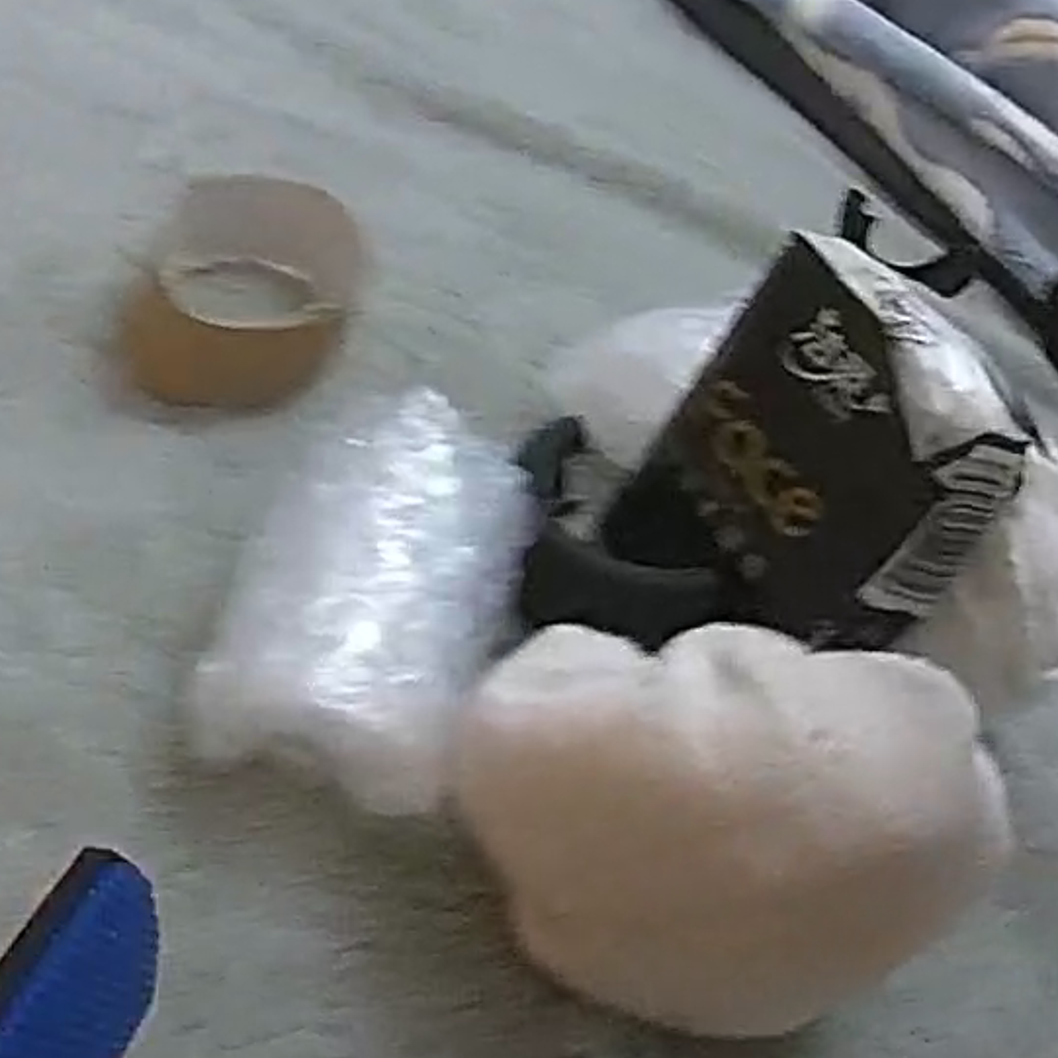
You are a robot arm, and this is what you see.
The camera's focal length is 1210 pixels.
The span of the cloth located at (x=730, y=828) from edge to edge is 6.3 centimeters.
